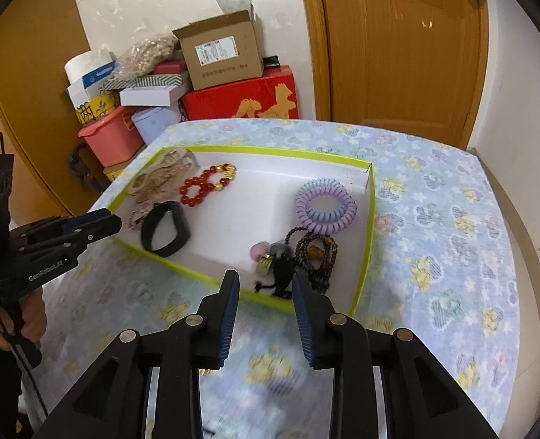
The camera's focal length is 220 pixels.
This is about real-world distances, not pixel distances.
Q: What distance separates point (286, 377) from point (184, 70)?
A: 79.1 centimetres
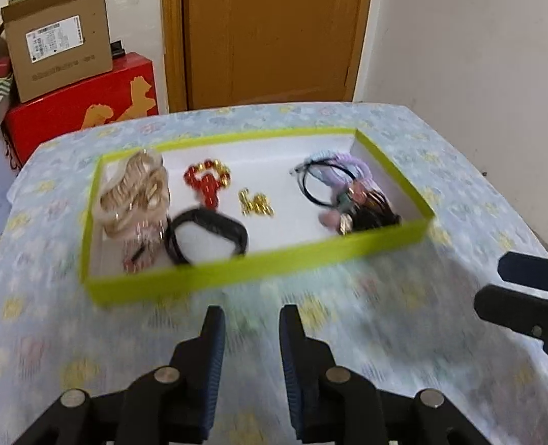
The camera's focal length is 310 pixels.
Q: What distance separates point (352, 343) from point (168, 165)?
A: 22.5 centimetres
